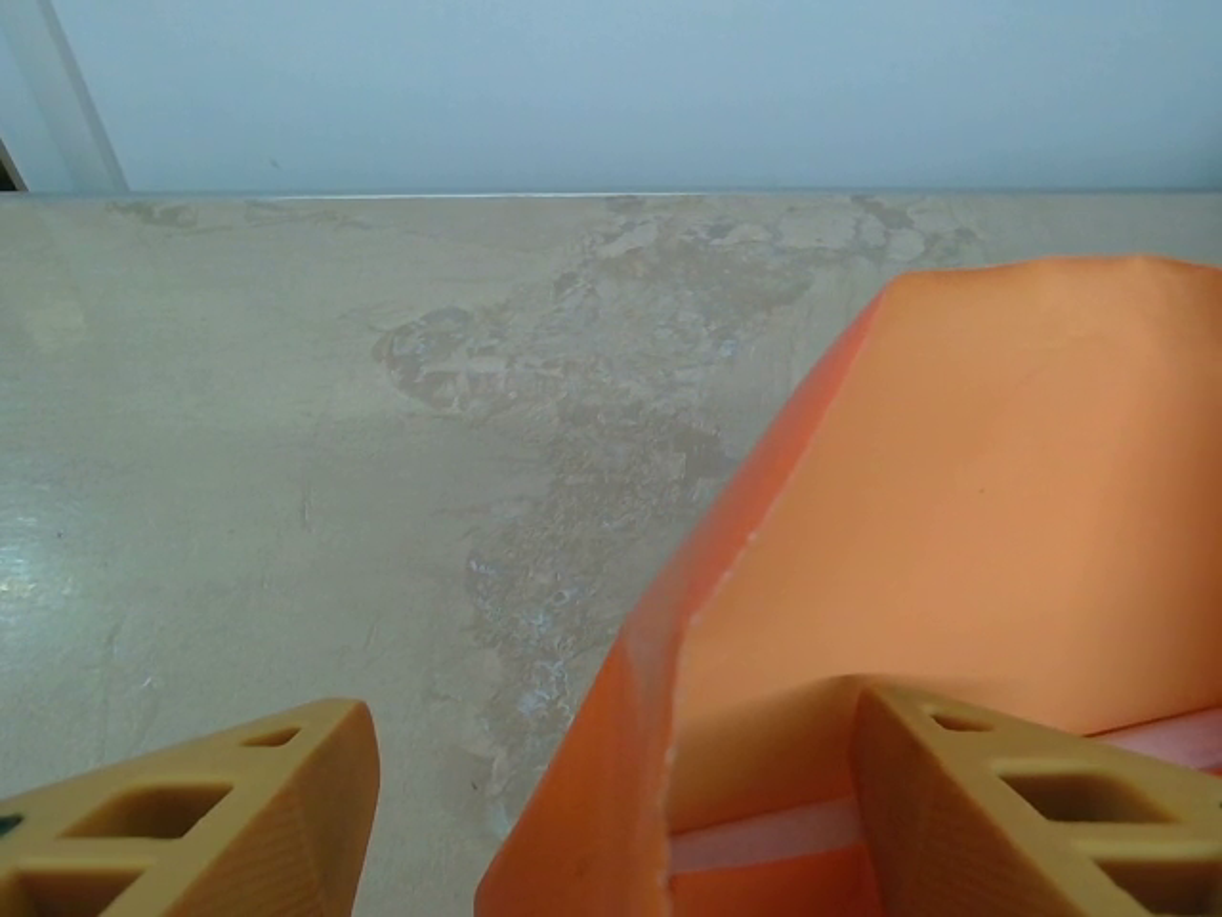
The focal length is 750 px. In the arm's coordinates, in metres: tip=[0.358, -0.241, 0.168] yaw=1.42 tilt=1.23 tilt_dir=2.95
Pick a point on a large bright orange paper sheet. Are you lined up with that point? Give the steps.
Large bright orange paper sheet: at (974, 514)
Where the gripper would land if lowered vertically: (609, 725)
Error right in the image ~ 0.040 m
Error up in the image ~ 0.015 m
Image right, in the arm's axes = (cos(yaw), sin(yaw)) = (cos(1.42), sin(1.42)) = (0.150, 0.989)
Image up, in the arm's axes = (-sin(yaw), cos(yaw)) = (-0.989, 0.150)
Move = error right * image right + error up * image up = 0.040 * (0.150, 0.989) + 0.015 * (-0.989, 0.150) = (-0.009, 0.042) m
Goal = tip + move = (0.358, -0.241) + (-0.009, 0.042) = (0.349, -0.199) m
Distance to move = sqrt((-0.009)**2 + 0.042**2) = 0.043 m
Lined up (within 0.02 m)? 0.043 >= 0.02, so no
